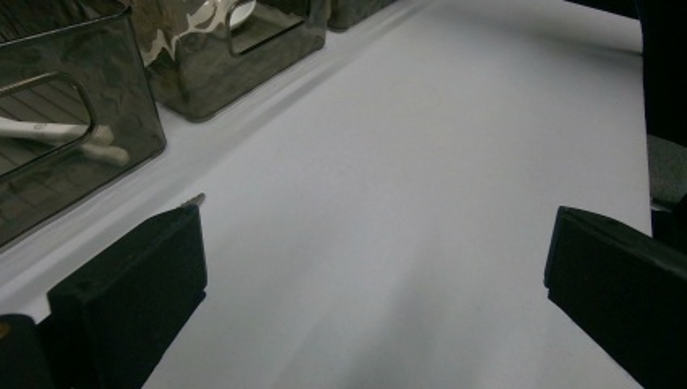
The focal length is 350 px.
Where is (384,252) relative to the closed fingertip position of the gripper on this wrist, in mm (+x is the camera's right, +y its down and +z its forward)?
(11, 21, 61)

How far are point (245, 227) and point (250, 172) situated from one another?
39 millimetres

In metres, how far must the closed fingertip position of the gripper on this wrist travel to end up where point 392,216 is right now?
0.078

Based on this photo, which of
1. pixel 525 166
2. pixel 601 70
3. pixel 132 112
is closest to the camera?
pixel 132 112

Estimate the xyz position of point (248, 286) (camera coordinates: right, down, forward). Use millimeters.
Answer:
(-42, 40, 154)

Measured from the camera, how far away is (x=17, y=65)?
126mm

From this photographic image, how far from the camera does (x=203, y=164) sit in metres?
0.200

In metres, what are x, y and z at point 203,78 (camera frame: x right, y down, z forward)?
(-0.083, -0.068, 0.206)

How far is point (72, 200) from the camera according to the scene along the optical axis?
16.7 centimetres

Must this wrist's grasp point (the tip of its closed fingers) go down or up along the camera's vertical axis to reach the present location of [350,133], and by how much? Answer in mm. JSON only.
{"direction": "up", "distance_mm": 48}

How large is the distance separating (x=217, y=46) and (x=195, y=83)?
0.025m

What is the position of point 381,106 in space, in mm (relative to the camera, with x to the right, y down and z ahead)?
(28, -65, 257)

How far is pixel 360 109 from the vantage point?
25.2 centimetres

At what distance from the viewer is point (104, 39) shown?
0.482ft

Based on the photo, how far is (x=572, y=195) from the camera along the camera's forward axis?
0.710ft

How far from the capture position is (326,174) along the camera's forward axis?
0.205 m

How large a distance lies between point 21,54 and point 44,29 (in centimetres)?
10.8

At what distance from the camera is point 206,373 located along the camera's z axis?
130 millimetres

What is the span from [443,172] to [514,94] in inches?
4.99

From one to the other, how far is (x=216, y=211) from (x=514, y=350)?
0.152m

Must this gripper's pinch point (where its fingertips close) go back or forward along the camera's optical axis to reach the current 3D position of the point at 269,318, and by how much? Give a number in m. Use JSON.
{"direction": "forward", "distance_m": 0.033}

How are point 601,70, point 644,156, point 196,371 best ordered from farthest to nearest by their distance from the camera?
point 601,70, point 644,156, point 196,371

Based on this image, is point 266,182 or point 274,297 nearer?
point 274,297

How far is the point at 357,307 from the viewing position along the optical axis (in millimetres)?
154

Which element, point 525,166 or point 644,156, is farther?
point 644,156

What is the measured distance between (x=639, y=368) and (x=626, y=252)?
0.88 inches

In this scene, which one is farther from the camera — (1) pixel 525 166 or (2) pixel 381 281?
(1) pixel 525 166
